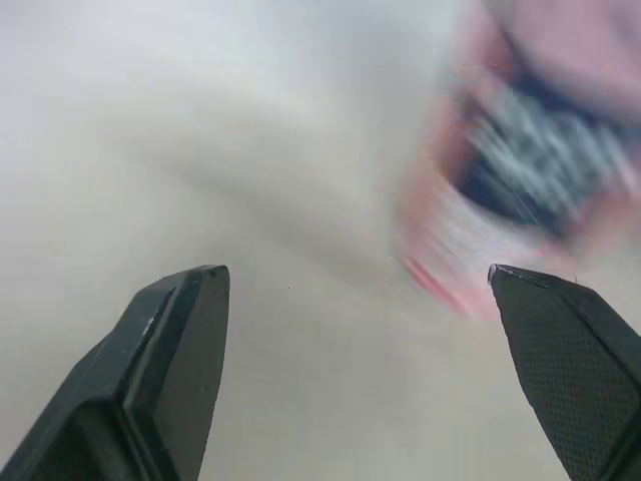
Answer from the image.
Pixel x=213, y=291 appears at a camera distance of 85 millimetres.
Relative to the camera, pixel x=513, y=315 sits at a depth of 90 millimetres.
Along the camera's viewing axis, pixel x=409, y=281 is 140 millimetres out.
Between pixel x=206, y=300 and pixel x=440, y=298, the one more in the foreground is pixel x=206, y=300.
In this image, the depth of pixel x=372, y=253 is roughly 146 millimetres.
